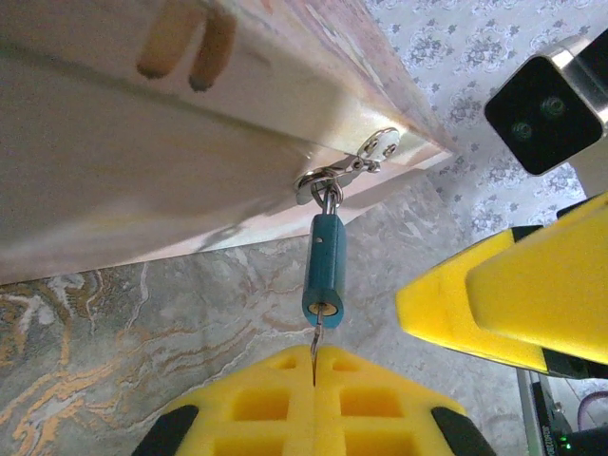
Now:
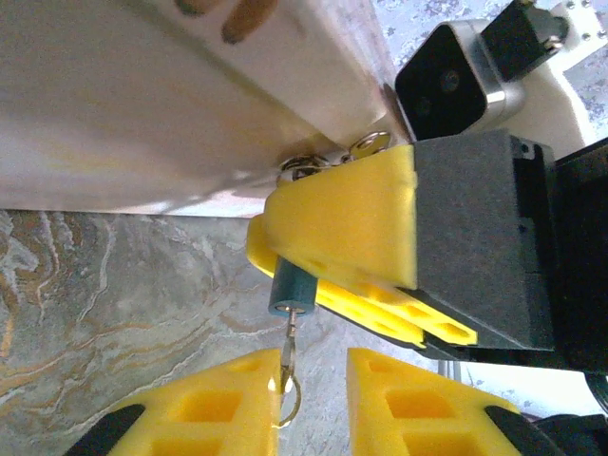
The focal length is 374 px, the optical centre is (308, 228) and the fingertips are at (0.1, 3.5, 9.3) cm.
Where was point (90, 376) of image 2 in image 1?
[143, 379]
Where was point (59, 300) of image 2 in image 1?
[106, 312]
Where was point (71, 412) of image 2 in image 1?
[130, 412]
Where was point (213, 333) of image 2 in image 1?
[258, 334]
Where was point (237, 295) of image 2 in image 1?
[278, 297]
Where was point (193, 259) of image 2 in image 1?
[228, 267]
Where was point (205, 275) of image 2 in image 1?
[242, 281]
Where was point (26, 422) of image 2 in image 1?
[90, 421]
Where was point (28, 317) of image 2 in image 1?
[81, 329]
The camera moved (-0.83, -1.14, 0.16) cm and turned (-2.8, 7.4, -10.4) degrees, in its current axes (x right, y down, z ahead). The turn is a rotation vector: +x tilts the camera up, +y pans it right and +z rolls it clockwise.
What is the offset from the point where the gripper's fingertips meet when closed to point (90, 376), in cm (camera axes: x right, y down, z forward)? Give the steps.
Same point in image 1: (143, 379)
Lens distortion: small
Without the rotation = (143, 379) rotated by (2.8, -7.4, 10.4) degrees = (60, 330)
Parallax in y = 330 - 376 = -46 px
Pixels from centre = 330 - 228 = 102 px
Depth = (focal length * move down - pixels from centre * move ahead) / parallax = (374 * (-1.14) - 102 * 0.16) / (-46) = (-426.36 - 16.32) / (-46) = -442.68 / (-46) = 9.6 cm
Right of the camera = (x - centre x) * depth / focal length = (90 - 308) * 9.6 / 374 = -5.6 cm
Down from the camera = (y - centre y) * depth / focal length = (376 - 228) * 9.6 / 374 = 3.8 cm
Offset = (right, down, depth) - fingertips = (-5.6, 3.8, 9.6) - (0.1, 3.5, 9.3) = (-5.7, 0.3, 0.3) cm
Between the fingers? no
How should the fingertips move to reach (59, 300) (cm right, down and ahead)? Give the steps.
Same point in image 1: (106, 312)
Lens distortion: small
Without the rotation = (106, 312) rotated by (2.8, -7.4, 10.4) degrees = (29, 254)
Parallax in y = 254 - 300 = -46 px
Pixels from centre = 254 - 228 = 26 px
Depth = (focal length * move down - pixels from centre * move ahead) / parallax = (374 * (-1.14) - 26 * 0.16) / (-46) = (-426.36 - 4.16) / (-46) = -430.52 / (-46) = 9.4 cm
Right of the camera = (x - centre x) * depth / focal length = (59 - 308) * 9.4 / 374 = -6.3 cm
Down from the camera = (y - centre y) * depth / focal length = (300 - 228) * 9.4 / 374 = 1.8 cm
Offset = (right, down, depth) - fingertips = (-6.3, 1.8, 9.4) - (0.1, 3.5, 9.3) = (-6.4, -1.7, 0.1) cm
Between the fingers? no
